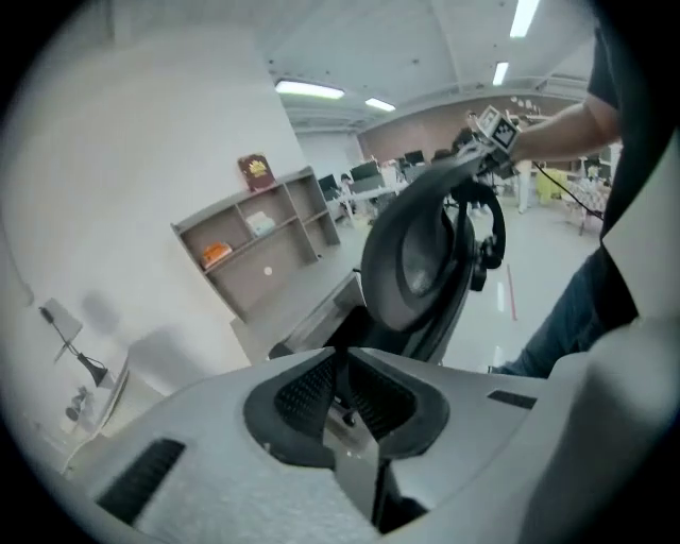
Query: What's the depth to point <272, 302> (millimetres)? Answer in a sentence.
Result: As far as I can tell, point <272, 302> is 889mm from the camera.
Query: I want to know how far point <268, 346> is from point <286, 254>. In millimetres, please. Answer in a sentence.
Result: Between point <268, 346> and point <286, 254>, the distance is 636mm.
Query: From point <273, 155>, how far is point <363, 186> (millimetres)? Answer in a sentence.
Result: The real-world distance between point <273, 155> and point <363, 186> is approximately 2424mm.
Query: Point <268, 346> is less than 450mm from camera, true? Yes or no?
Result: no
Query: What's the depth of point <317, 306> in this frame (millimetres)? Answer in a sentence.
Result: Point <317, 306> lies at roughly 765mm from the camera.
